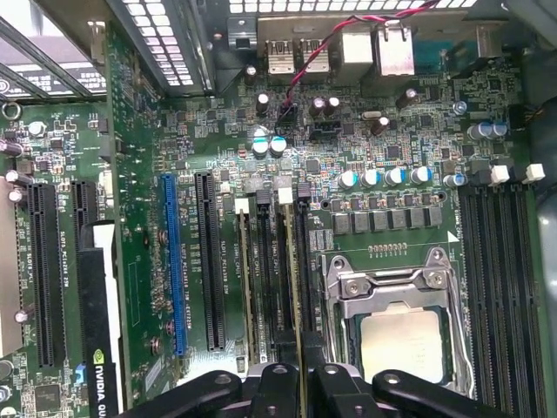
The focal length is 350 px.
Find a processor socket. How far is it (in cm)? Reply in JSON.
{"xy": [400, 340], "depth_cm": 18.0}
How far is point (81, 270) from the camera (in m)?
0.109
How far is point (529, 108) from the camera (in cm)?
18.9
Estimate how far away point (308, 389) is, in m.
0.123
